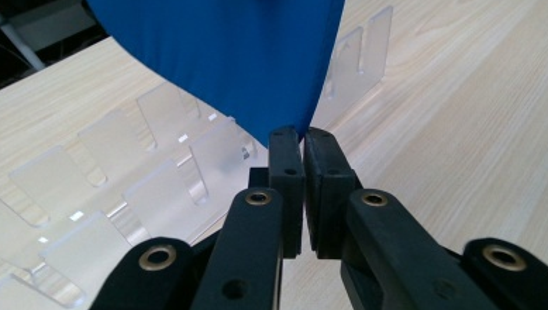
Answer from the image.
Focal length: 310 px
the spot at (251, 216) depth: 7.0 cm
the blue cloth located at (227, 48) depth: 15.2 cm
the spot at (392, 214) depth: 6.9 cm
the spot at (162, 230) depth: 16.8 cm
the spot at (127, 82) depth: 33.4 cm
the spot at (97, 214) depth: 13.5 cm
